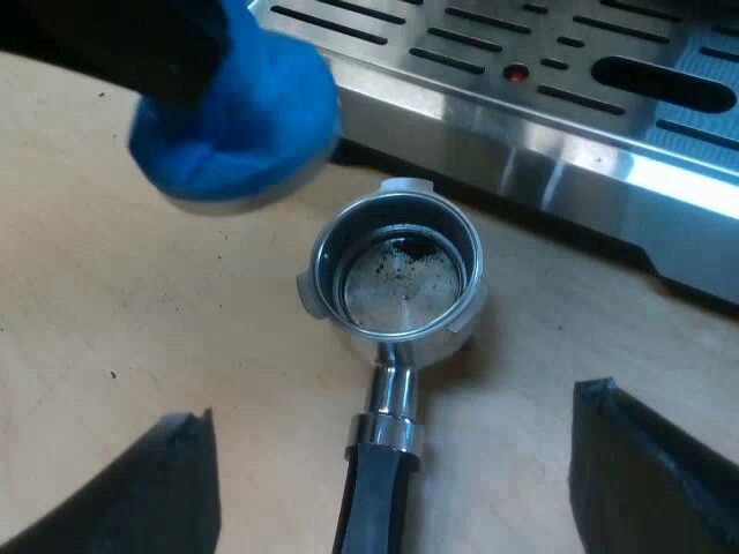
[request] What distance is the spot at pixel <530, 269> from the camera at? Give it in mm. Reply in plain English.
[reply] Approximately 307 mm.
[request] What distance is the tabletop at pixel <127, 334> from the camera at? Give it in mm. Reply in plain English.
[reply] Approximately 314 mm.
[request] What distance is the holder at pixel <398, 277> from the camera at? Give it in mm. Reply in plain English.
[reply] Approximately 257 mm.
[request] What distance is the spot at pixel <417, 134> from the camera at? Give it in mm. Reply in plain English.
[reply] Approximately 304 mm.
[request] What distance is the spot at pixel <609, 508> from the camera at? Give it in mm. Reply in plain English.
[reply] Approximately 101 mm.
